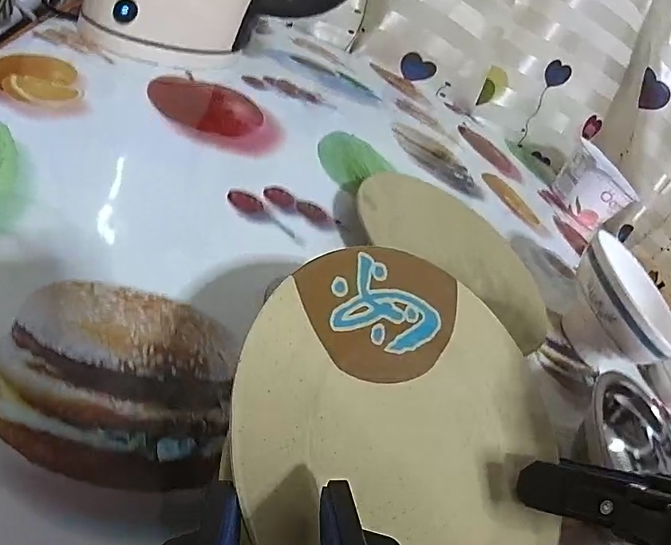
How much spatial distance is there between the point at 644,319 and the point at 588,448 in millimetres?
114

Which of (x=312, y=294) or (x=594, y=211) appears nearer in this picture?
(x=312, y=294)

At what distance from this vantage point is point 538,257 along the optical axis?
43.5 centimetres

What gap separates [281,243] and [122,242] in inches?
3.25

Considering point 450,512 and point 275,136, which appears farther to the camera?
point 275,136

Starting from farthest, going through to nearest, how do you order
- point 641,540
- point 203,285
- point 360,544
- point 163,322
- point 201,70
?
point 201,70
point 203,285
point 163,322
point 641,540
point 360,544

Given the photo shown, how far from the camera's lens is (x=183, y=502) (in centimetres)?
14.1

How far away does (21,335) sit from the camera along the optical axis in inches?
5.90

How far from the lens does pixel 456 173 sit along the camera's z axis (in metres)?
0.458

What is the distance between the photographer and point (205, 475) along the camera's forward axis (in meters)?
0.151

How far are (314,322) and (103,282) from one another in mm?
92

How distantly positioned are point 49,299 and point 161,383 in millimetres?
56

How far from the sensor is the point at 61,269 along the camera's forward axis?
6.98 inches

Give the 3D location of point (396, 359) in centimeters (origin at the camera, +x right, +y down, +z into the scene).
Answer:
(2.2, 3.1, 17.4)

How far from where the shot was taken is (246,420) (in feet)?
0.394

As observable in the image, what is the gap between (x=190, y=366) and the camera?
0.178 m

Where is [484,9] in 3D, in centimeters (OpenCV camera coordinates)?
(18.7, -32.8, 52.2)

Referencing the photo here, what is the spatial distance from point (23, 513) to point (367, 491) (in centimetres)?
10.8

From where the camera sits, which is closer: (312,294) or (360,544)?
(360,544)

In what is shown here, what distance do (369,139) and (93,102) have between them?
0.222 m

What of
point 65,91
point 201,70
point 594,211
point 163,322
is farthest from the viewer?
point 594,211

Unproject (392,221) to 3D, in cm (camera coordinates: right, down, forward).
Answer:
(3.5, -3.2, 30.0)

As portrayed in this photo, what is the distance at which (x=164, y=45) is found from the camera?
327mm
